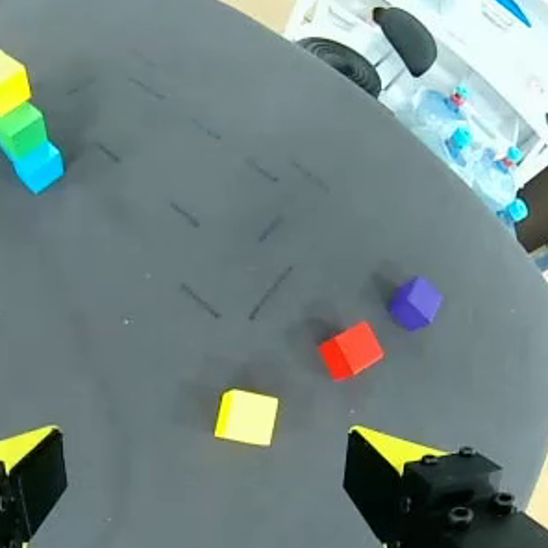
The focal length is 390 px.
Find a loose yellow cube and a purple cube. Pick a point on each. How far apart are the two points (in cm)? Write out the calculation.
Loose yellow cube: pixel (247, 417), depth ~ 22.9 cm
Purple cube: pixel (415, 302), depth ~ 28.2 cm
Difference in the image plane ~ 15.4 cm
Depth difference = 28.2 - 22.9 = 5.3 cm
Distance = sqrt(difference in the image plane**2 + depth difference**2) = sqrt(15.4**2 + 5.3**2) = 16.3 cm
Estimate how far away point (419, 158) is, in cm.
38.5
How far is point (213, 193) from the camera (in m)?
0.314
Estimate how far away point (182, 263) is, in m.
0.288
